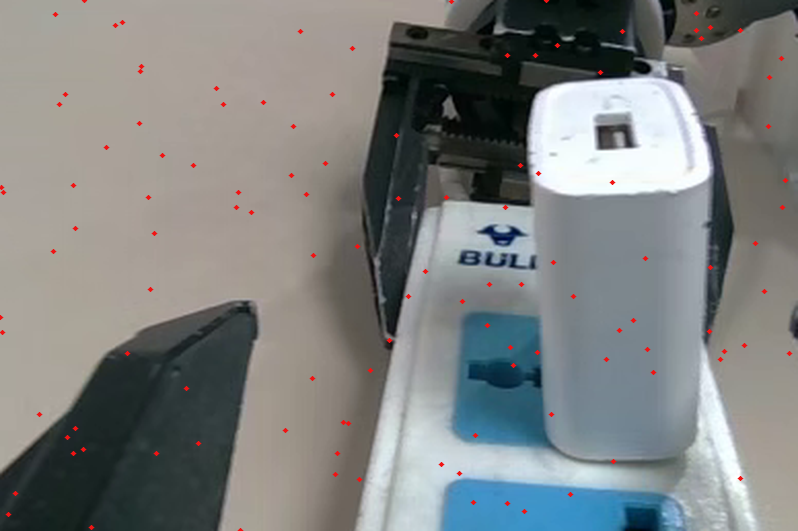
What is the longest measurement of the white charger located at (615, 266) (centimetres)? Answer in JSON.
{"answer_cm": 5.6}
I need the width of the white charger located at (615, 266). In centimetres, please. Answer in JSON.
{"answer_cm": 2.1}
